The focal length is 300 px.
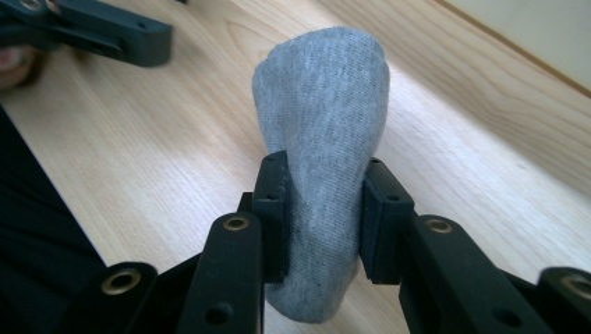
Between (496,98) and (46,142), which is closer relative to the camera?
(496,98)

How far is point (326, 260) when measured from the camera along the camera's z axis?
80mm

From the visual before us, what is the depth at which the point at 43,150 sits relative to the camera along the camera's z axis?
18.1cm

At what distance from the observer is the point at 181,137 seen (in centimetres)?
16.8

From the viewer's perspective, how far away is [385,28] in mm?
163

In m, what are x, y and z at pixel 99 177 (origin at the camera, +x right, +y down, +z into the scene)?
(-0.110, 0.006, 0.170)

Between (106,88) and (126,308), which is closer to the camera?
(126,308)

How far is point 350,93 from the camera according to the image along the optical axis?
72 millimetres

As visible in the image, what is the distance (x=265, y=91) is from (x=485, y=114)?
11.2cm

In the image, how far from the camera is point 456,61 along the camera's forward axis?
0.498 ft

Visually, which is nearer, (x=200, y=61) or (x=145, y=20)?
(x=145, y=20)

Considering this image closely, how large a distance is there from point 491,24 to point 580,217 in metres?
0.095

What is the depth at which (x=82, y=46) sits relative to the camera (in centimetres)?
13.6

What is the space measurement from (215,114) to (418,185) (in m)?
0.112

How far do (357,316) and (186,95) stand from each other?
0.146 meters

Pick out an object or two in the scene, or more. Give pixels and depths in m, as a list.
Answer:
- folded grey sock [321,132]: 0.075 m

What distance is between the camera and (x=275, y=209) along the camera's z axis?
74 mm

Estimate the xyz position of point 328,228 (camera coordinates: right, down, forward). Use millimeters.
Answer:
(9, 16, 79)
